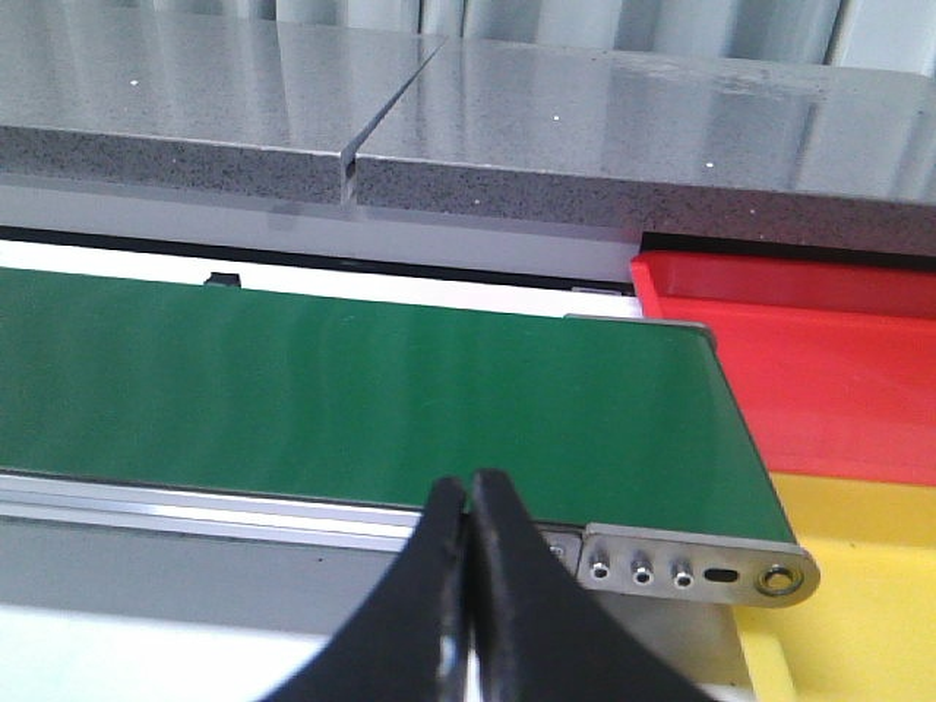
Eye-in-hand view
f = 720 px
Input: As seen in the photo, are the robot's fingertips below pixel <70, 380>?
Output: Yes.
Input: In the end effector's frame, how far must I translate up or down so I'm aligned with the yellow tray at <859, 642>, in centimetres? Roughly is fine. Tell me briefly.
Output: Move 15 centimetres down.
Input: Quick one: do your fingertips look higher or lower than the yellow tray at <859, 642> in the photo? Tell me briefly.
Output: In the photo, the fingertips appear higher than the yellow tray at <859, 642>.
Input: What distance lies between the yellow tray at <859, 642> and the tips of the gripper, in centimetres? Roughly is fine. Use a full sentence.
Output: The distance separating the yellow tray at <859, 642> from the fingertips is 26 centimetres.
